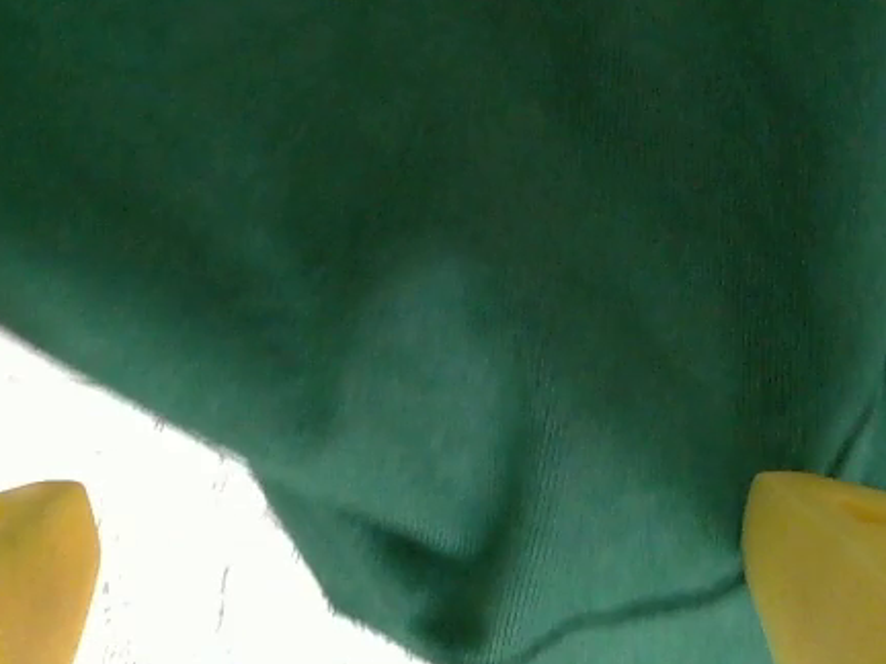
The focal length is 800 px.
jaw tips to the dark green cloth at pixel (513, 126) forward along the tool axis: 2.7 cm.
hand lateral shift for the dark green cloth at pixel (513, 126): 1.2 cm to the right.
